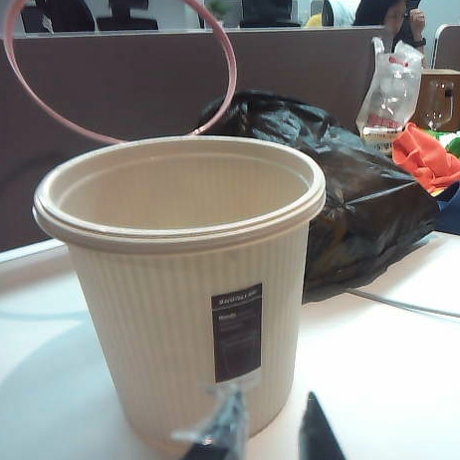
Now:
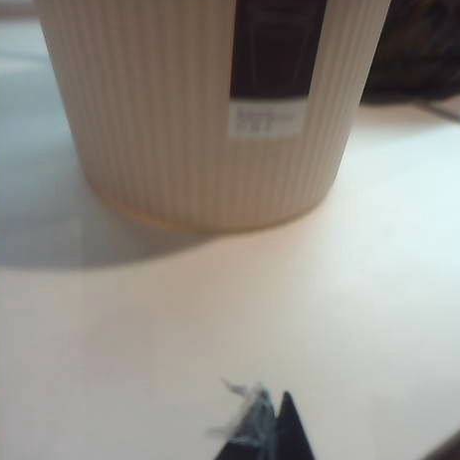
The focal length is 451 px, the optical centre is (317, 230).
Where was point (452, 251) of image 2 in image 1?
[375, 427]
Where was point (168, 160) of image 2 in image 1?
[183, 417]
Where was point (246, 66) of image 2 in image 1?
[222, 366]
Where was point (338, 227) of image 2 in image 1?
[297, 424]
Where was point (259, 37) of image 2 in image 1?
[227, 353]
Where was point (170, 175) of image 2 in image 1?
[185, 424]
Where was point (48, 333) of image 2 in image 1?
out of view
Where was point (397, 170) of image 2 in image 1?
[337, 360]
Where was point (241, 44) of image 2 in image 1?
[218, 359]
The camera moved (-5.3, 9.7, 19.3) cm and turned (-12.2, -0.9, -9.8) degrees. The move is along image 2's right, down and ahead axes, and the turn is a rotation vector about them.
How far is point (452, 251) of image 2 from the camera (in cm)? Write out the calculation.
Same point in image 1: (375, 427)
Lens distortion: small
With the camera's turn undone = (375, 427) rotated by (12.2, 0.9, 9.8) degrees = (354, 328)
Disparity in x = 354 - 452 = -98 px
Pixels from centre = 354 - 317 = 37 px
Depth = (focal length × move right - pixels from centre × move ahead) / disparity = (451 × (-5.3) - 37 × 19.3) / (-98) = (-2390.3 - 714.1) / (-98) = -3104.4 / (-98) = 31.7 cm
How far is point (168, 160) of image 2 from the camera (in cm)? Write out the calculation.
Same point in image 1: (183, 417)
Lens distortion: small
With the camera's turn undone = (183, 417) rotated by (12.2, 0.9, 9.8) degrees = (178, 289)
Disparity in y = 289 - 160 = 129 px
Pixels from centre = 289 - 230 = 59 px
Depth = (focal length × move down - pixels from centre × move ahead) / disparity = (451 × 9.7 - 59 × 19.3) / 129 = (4374.7 - 1138.7) / 129 = 3236 / 129 = 25.1 cm
